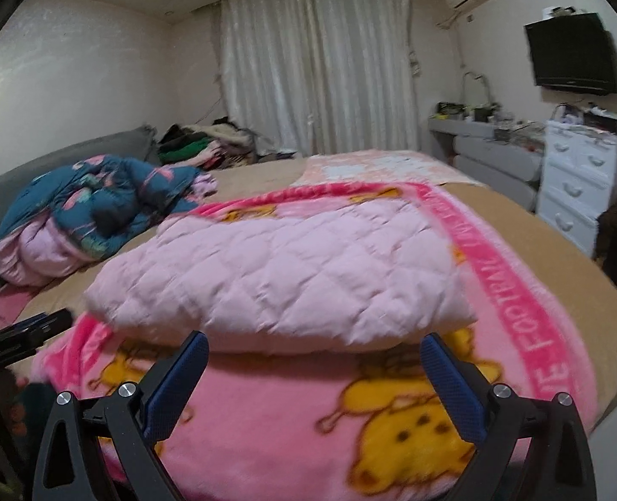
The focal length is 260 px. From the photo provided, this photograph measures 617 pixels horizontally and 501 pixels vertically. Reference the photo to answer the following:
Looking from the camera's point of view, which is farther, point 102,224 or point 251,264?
point 102,224

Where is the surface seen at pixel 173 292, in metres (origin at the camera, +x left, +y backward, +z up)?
(0.175, -0.302, -0.053)

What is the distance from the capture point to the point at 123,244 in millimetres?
871

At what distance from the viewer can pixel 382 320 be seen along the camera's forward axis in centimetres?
25.1

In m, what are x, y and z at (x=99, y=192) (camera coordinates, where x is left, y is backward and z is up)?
(0.875, -0.814, 0.251)

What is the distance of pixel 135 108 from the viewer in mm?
1903

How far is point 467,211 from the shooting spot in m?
0.618

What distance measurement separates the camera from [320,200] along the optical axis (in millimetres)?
848

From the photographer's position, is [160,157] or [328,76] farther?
[328,76]

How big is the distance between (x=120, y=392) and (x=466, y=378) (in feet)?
0.394

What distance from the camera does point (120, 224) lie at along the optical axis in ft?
2.884

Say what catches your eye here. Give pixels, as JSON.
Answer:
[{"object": "white drawer chest", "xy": [580, 187]}]

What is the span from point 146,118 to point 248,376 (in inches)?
113.22

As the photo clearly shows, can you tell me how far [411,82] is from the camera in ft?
7.643

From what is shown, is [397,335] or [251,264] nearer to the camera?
[397,335]

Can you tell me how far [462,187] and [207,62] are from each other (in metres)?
3.192

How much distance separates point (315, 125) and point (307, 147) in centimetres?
26.6

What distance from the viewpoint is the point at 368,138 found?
274.1 cm
